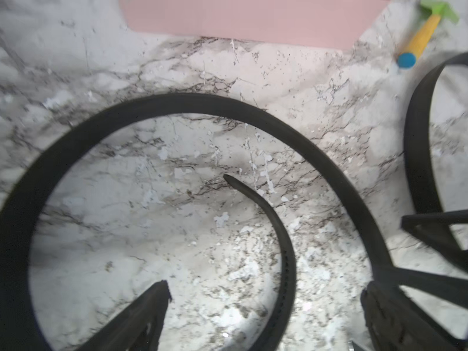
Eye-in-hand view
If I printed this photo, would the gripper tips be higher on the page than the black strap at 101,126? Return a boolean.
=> false
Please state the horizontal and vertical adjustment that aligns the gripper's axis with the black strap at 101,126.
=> 146mm to the left / 47mm up
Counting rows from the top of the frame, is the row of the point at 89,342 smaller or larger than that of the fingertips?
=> larger
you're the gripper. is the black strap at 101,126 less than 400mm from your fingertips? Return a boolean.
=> true
